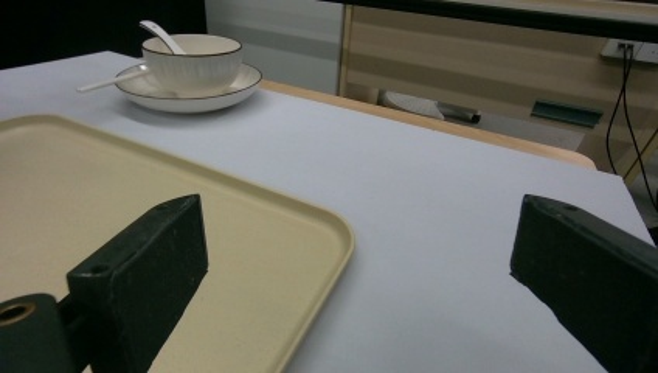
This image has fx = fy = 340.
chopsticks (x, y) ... chopsticks not visible
the surface at 140,162–the surface at 126,255 distance (millimeters) ... 284
measured distance the surface at 211,95 to the surface at 325,62 (millimeters) ... 1198
sensor-to-empty tray located at 117,193 distance (millimeters) ... 269
